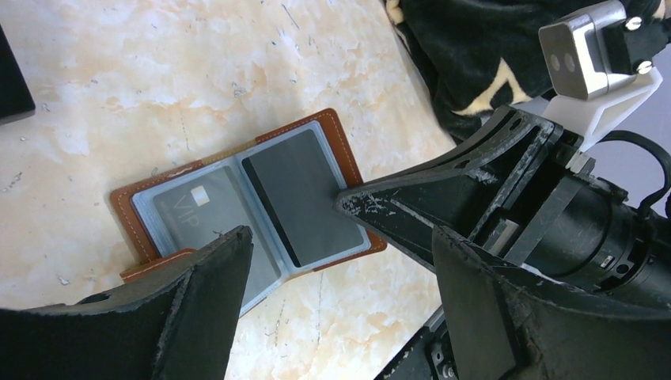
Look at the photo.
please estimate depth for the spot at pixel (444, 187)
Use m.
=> 0.197
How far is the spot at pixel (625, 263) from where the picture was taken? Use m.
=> 0.178
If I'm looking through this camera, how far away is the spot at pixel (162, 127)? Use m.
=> 0.212
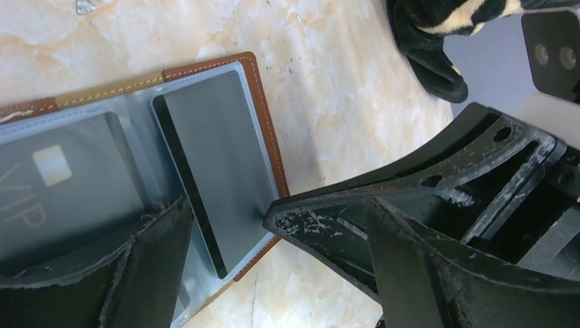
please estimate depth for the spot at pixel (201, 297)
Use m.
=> 0.161
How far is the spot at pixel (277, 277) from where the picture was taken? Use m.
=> 0.203
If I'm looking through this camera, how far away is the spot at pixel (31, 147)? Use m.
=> 0.108
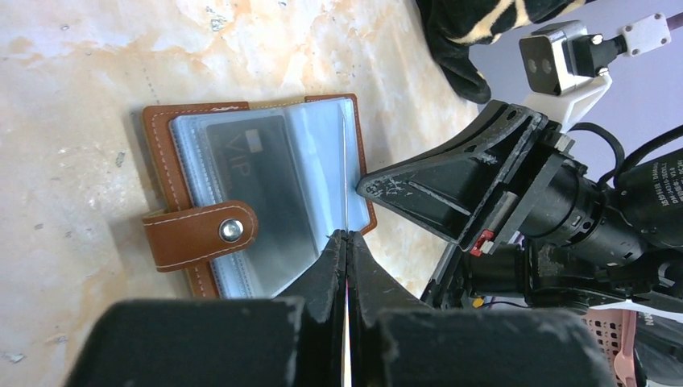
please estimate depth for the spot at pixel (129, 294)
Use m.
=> 0.134
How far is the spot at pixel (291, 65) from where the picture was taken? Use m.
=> 0.219
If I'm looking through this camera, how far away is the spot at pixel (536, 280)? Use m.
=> 0.346
